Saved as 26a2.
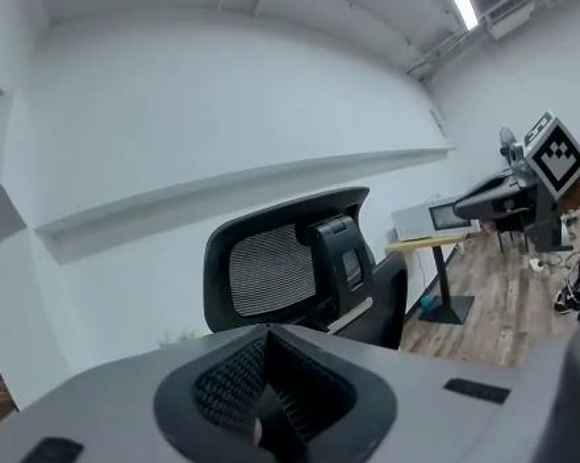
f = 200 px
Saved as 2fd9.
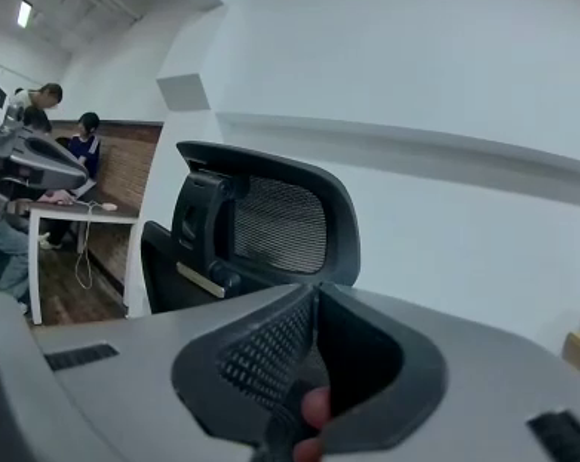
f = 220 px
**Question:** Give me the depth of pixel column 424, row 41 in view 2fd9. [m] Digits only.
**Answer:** 0.7

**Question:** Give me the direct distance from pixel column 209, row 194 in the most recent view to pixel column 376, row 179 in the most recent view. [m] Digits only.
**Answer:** 0.9

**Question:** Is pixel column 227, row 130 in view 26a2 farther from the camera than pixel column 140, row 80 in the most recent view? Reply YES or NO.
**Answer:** NO

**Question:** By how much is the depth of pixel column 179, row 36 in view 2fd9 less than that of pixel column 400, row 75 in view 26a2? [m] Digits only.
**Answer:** 1.7

